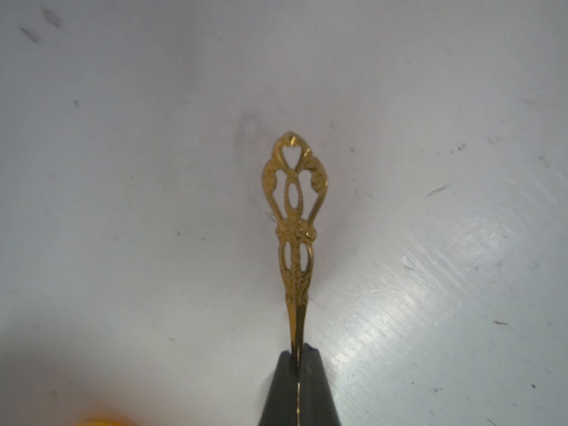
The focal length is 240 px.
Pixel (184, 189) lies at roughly eleven centimetres from the camera.
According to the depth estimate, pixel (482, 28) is eight centimetres from the camera.
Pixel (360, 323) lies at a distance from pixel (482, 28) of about twelve centimetres.
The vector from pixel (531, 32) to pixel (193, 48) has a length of twelve centimetres.
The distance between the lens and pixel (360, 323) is eleven centimetres.
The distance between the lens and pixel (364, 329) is eleven centimetres.
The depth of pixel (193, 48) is ten centimetres.
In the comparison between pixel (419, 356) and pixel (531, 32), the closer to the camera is pixel (531, 32).
